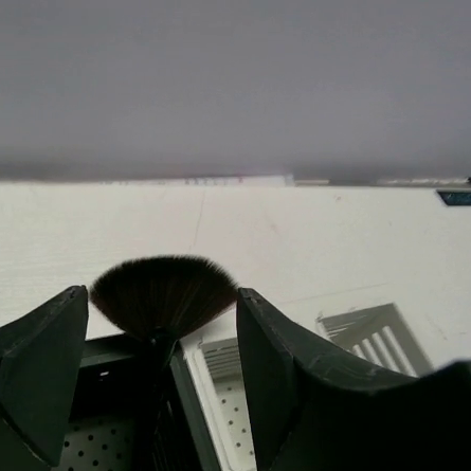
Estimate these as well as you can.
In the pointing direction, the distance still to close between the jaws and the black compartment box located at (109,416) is 0.018 m.
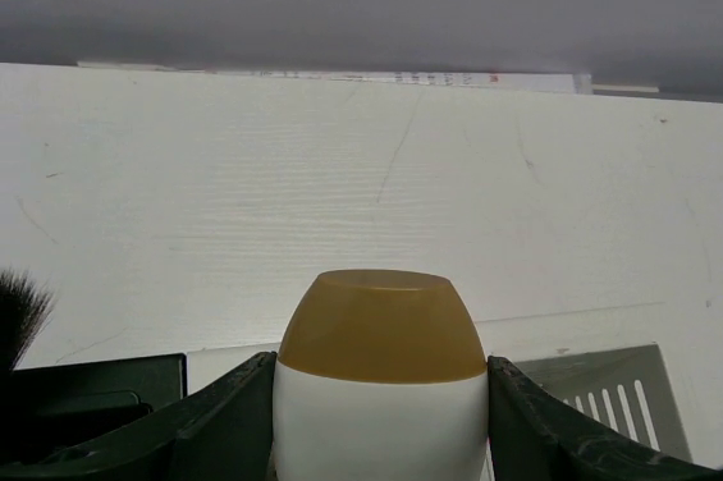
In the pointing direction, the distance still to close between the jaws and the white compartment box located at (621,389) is 0.032 m.
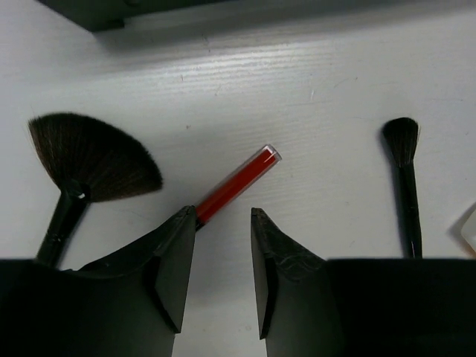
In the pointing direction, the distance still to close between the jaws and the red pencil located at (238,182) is 0.038 m.
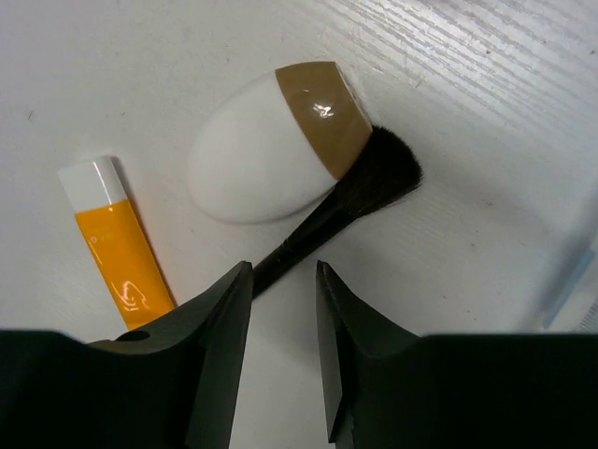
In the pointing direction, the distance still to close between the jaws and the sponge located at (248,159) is 0.051 m.
